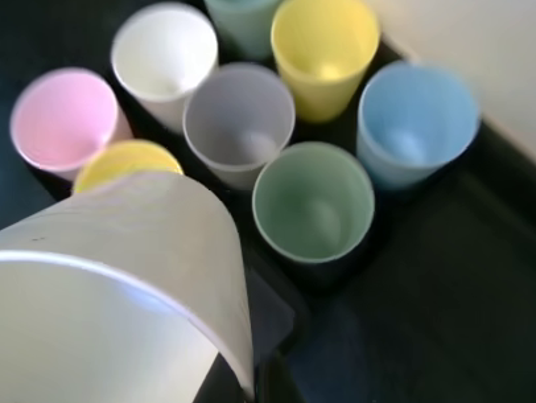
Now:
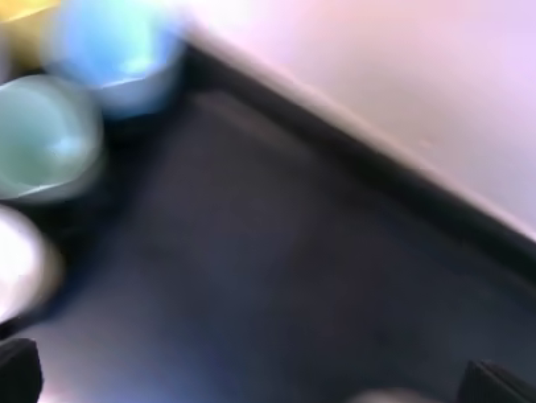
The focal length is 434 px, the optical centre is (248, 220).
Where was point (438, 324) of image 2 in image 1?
out of view
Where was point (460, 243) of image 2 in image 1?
out of view
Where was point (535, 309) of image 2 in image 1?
out of view
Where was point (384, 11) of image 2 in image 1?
out of view
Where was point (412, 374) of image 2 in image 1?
out of view
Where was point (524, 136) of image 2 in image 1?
out of view
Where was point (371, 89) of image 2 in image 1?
out of view
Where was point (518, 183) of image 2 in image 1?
out of view
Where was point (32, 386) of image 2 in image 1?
on the gripper
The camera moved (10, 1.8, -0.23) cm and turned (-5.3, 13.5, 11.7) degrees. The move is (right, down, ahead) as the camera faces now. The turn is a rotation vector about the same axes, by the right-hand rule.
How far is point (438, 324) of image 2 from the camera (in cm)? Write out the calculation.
In image 1: out of view, so can't triangulate
Estimated depth ≈ 36.4 cm
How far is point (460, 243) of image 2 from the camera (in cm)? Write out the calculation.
In image 1: out of view, so can't triangulate
Estimated depth ≈ 37.6 cm
